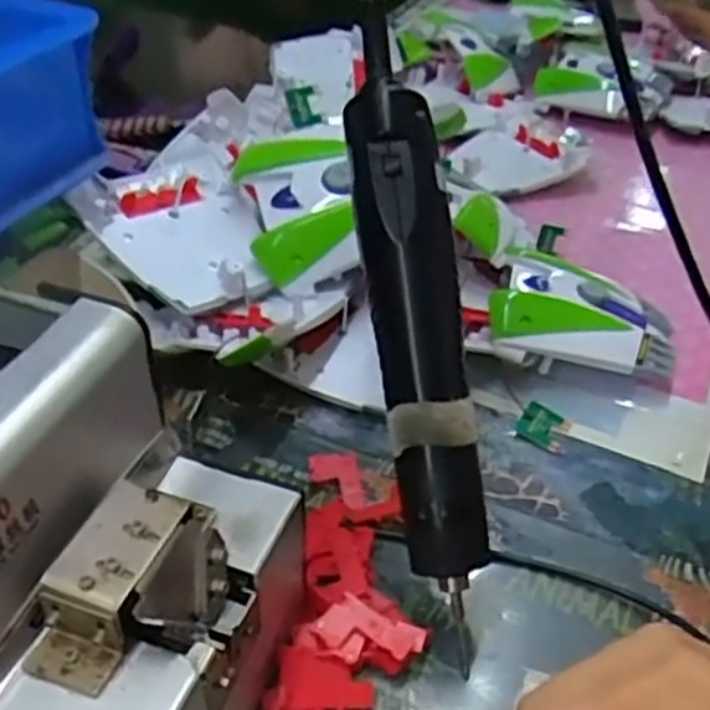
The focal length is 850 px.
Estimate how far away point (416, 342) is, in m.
0.332
